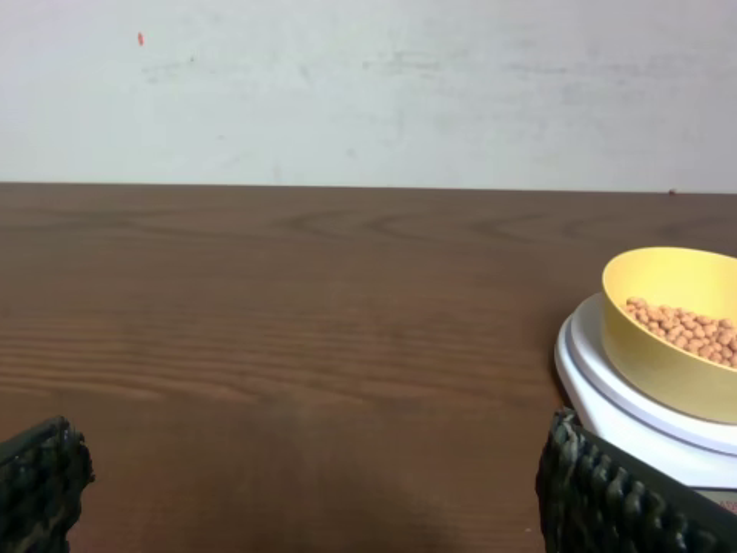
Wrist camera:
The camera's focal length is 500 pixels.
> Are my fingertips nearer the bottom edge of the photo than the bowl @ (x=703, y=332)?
yes
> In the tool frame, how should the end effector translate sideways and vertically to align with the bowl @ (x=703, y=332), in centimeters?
right 23.9; down 9.3
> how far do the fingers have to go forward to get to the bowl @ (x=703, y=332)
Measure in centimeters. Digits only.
18.9
